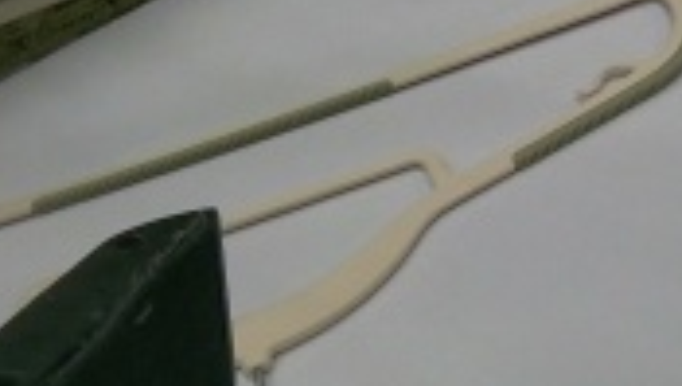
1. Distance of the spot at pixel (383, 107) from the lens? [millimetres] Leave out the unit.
349
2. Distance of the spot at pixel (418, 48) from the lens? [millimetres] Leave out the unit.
375
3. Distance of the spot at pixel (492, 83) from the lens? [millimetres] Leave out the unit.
340
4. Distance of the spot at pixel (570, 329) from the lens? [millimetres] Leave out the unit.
236
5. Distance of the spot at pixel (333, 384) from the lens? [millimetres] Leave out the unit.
248
